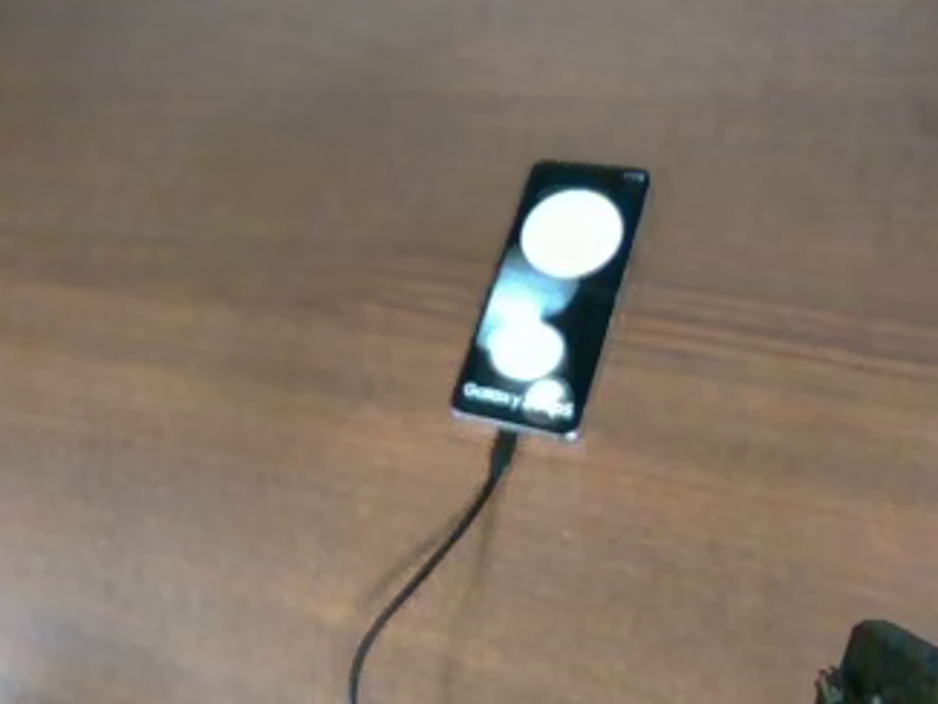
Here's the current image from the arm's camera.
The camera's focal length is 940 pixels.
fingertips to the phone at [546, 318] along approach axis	39 centimetres
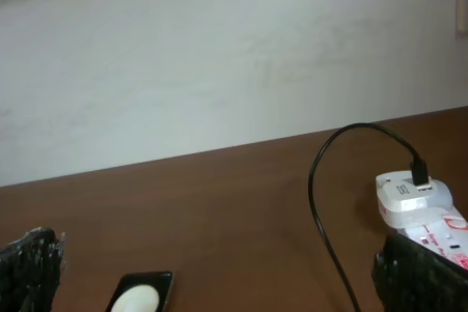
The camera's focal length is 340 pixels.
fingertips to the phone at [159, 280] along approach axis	22 centimetres
